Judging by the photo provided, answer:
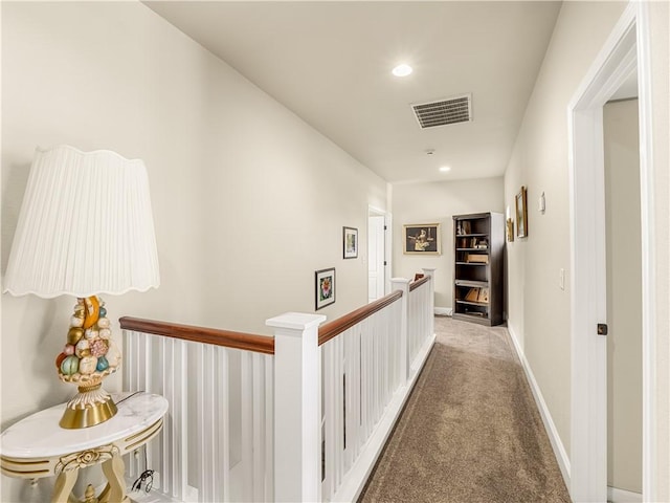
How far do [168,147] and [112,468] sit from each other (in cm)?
156

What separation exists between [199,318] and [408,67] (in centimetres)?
223

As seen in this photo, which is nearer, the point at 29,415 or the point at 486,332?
the point at 29,415

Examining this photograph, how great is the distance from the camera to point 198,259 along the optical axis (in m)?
2.09

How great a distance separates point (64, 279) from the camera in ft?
3.54

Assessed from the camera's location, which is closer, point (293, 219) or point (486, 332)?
point (293, 219)

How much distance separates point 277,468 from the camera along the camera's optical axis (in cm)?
127

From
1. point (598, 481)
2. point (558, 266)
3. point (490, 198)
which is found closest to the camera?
point (598, 481)

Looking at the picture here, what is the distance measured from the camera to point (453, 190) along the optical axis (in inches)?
250

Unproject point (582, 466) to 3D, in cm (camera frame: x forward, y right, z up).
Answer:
(161, 120, -104)

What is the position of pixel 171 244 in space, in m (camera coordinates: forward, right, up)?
(1.92, -0.94, 0.04)

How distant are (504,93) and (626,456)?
102 inches

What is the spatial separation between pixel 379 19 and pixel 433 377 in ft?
9.76

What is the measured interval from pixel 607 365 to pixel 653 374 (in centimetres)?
100

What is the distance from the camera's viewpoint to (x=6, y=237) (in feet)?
4.25

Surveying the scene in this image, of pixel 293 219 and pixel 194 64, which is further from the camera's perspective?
pixel 293 219

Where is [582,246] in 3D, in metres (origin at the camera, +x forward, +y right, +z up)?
(1.59, 1.18, 0.02)

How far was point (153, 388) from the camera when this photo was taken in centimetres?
165

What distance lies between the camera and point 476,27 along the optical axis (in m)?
1.96

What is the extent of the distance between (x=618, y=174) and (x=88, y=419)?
2.53 m

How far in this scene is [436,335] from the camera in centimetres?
471

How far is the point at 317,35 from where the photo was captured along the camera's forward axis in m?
2.02

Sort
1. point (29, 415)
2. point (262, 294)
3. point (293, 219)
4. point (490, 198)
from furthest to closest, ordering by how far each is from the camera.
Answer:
point (490, 198) > point (293, 219) > point (262, 294) > point (29, 415)
